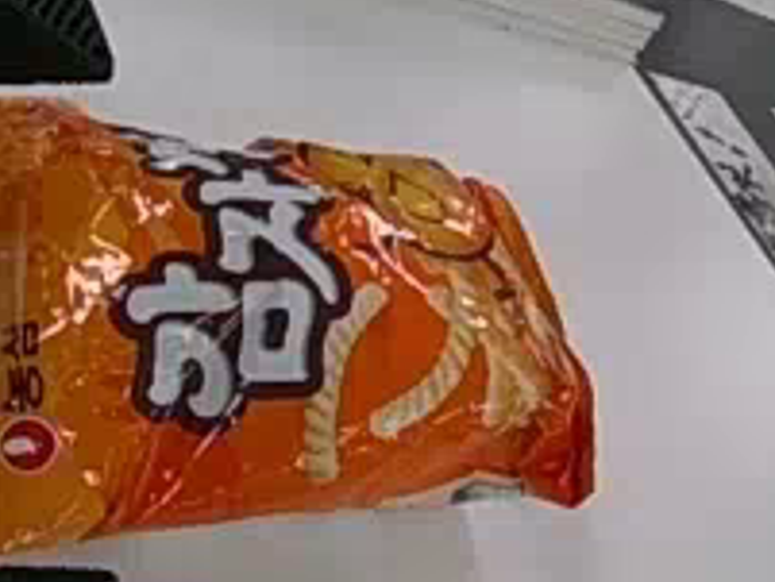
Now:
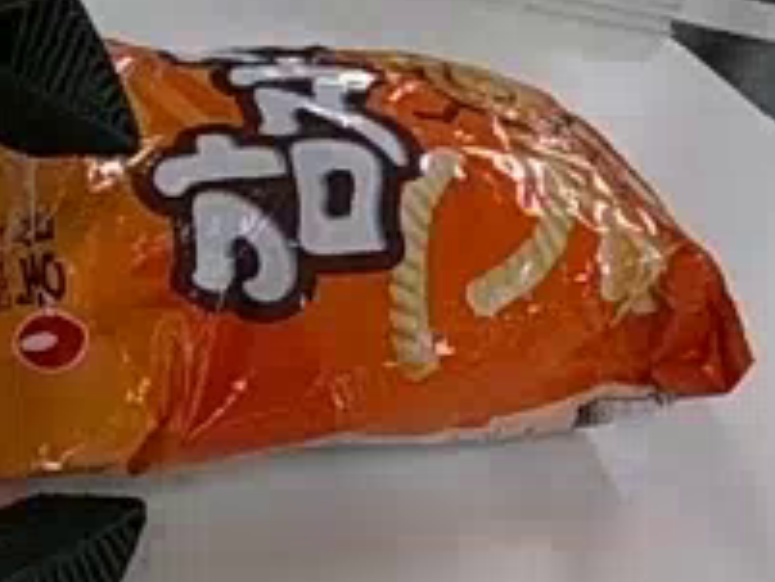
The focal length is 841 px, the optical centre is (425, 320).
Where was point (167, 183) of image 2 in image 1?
[137, 310]
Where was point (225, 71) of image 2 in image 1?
[197, 183]
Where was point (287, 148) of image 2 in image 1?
[239, 285]
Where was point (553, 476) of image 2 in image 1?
[435, 548]
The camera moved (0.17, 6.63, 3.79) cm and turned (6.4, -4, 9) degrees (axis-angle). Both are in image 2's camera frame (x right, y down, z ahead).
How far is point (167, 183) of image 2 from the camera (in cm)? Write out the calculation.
Same point in image 1: (137, 310)
Lens distortion: small
Corrected for the turn = (137, 310) rotated by (-6.4, 4, -9) degrees = (208, 443)
Disparity in y = 443 - 183 = 260 px
Pixels from centre = 443 - 320 = 123 px
Depth = (focal length * move down - pixels from centre * move ahead) / disparity = (841 * 6.63 - 123 * 3.79) / 260 = (5575.83 - 466.17) / 260 = 5109.66 / 260 = 19.7 cm
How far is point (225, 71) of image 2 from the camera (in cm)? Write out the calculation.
Same point in image 1: (197, 183)
Lens distortion: small
Corrected for the turn = (197, 183) rotated by (-6.4, 4, -9) degrees = (250, 311)
Disparity in y = 311 - 71 = 240 px
Pixels from centre = 311 - 320 = -9 px
Depth = (focal length * move down - pixels from centre * move ahead) / disparity = (841 * 6.63 - (-9) * 3.79) / 240 = (5575.83 - (-34.11)) / 240 = 5609.94 / 240 = 23.4 cm
